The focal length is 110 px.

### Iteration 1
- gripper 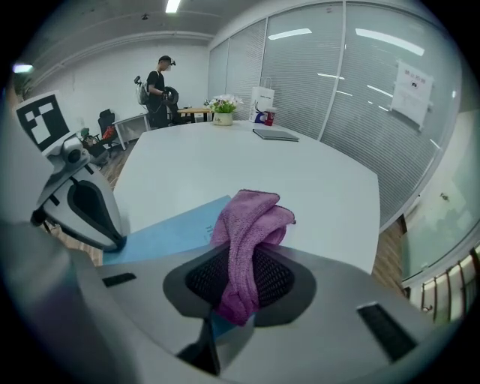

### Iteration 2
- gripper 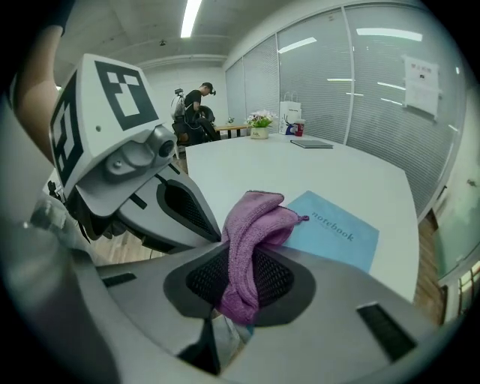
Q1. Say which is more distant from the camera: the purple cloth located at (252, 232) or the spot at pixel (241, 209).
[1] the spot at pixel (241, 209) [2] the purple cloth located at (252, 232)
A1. 1

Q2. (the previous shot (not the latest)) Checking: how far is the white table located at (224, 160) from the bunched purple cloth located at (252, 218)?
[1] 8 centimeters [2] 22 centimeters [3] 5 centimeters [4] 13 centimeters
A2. 2

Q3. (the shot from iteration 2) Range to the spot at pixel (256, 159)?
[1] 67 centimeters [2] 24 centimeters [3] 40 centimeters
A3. 3

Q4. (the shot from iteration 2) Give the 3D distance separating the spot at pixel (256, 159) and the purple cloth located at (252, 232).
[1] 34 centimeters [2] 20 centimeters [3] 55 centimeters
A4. 1

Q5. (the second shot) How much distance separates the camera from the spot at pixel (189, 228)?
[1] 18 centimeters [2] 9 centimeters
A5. 2

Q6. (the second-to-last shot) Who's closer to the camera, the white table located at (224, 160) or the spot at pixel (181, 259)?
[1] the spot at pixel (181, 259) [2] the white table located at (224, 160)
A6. 1

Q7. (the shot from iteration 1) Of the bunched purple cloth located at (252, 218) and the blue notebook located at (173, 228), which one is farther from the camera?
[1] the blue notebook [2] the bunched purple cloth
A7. 1

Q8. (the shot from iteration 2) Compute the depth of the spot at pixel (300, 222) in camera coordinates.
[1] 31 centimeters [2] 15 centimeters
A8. 2

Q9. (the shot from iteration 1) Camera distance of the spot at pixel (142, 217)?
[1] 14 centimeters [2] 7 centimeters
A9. 1

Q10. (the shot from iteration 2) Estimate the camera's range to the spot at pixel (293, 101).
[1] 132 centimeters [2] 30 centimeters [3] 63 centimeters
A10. 1

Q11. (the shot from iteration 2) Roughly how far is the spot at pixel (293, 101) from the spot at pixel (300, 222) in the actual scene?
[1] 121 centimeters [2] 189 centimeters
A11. 2

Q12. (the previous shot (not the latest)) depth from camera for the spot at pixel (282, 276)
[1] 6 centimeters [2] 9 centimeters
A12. 1

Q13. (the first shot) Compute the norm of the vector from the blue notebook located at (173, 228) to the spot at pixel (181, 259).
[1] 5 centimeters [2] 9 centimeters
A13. 2

